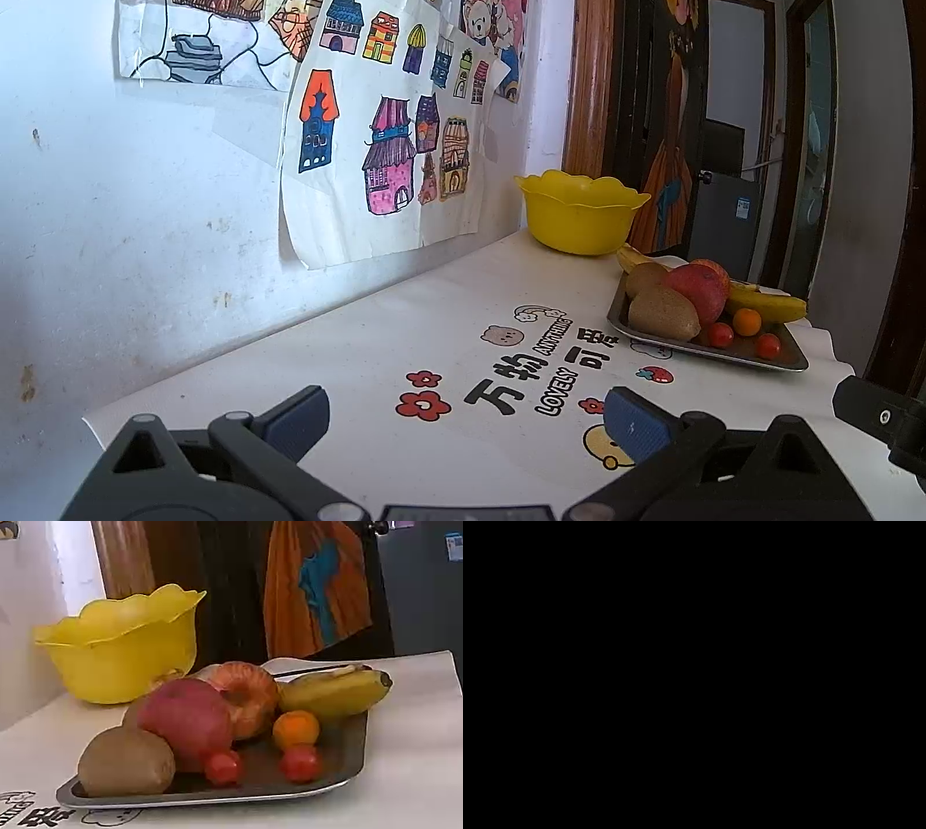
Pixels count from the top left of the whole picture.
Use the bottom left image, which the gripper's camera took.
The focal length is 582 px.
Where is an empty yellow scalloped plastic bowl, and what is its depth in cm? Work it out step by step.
Location: (120, 649)
Edge pixels: (59, 676), (196, 612)
Apparent size = √((196 − 59)² + (676 − 612)²) = 151 px
Physical size ≈ 17.9 cm
Depth = focal length × physical size / apparent size = 582 × 17.9 / 151 = 69.0 cm
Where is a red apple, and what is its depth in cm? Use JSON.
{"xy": [187, 720], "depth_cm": 38.9}
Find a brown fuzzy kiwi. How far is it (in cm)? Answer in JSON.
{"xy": [127, 762], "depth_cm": 37.3}
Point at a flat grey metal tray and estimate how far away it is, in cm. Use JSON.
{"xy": [328, 778], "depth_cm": 32.2}
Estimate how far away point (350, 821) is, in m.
0.298
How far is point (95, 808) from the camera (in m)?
0.362
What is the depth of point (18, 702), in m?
0.709
